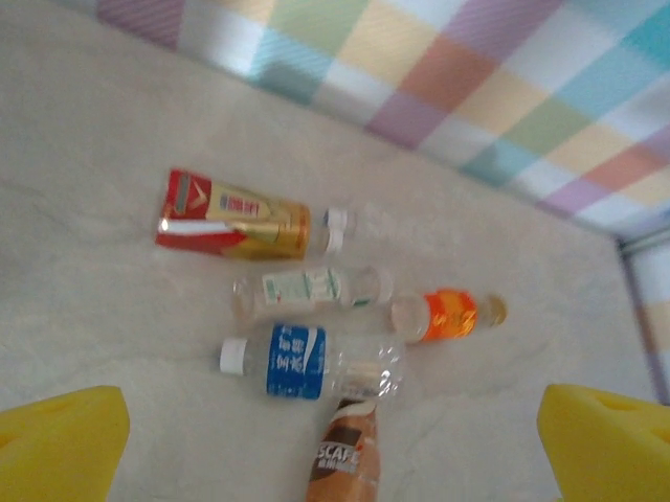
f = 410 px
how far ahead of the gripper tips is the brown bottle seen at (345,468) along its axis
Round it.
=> 6 in from the fingertips.
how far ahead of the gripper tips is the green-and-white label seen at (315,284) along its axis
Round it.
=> 10 in from the fingertips.
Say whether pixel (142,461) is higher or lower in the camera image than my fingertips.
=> Pixel (142,461) is lower in the camera image.
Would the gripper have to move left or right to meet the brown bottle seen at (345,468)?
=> I'm going with right.
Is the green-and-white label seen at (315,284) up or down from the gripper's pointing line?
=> Shift down.
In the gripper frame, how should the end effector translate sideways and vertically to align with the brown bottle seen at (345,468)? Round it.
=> You'd move 1 in right and 9 in down.
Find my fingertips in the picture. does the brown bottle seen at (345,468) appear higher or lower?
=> In the picture, the brown bottle seen at (345,468) appears lower than the fingertips.
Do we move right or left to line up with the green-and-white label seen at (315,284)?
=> Easy: left.
